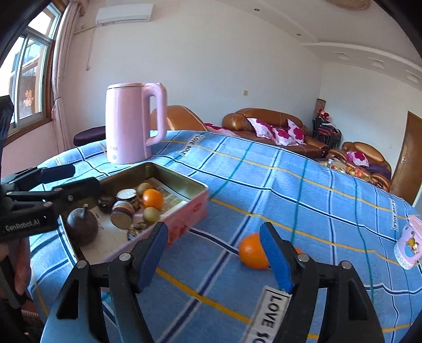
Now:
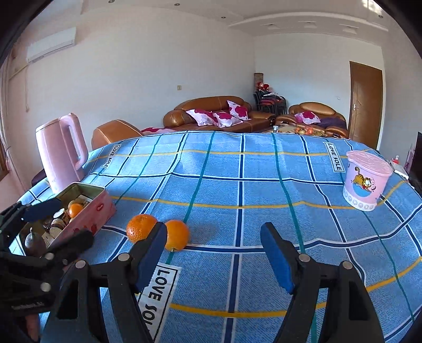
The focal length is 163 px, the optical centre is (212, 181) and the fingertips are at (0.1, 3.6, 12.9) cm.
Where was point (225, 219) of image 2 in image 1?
[323, 252]
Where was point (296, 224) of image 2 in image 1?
[369, 269]
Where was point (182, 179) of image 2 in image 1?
[280, 199]
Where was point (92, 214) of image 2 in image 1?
[187, 214]
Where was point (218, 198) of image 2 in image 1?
[315, 230]
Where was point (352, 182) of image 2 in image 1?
[405, 243]
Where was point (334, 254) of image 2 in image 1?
[387, 298]
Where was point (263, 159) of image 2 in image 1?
[346, 201]
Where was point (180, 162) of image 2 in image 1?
[276, 179]
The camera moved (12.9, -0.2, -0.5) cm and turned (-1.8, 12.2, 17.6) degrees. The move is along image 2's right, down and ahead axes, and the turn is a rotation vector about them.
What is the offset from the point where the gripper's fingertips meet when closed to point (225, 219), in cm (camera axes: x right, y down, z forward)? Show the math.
Same point in image 1: (323, 252)
Lens distortion: too large to triangulate
Depth ≈ 22.6 cm
Right of the camera = (x - centre x) · depth / focal length = (225 - 212) · 22.6 / 163 = 1.8 cm
Down from the camera = (y - centre y) · depth / focal length = (219 - 181) · 22.6 / 163 = 5.3 cm
From the fingertips = (right, down, depth) - fingertips = (1.8, 5.3, 22.6) - (0.1, 3.6, 12.9) = (1.7, 1.7, 9.7) cm
Between the fingers? no
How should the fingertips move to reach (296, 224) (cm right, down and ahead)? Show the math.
Same point in image 1: (369, 269)
Lens distortion: too large to triangulate
Depth ≈ 19.4 cm
Right of the camera ≈ 11.3 cm
Down from the camera ≈ 5.9 cm
From the fingertips = (right, down, depth) - fingertips = (11.3, 5.9, 19.4) - (0.1, 3.6, 12.9) = (11.2, 2.3, 6.5) cm
Between the fingers? no
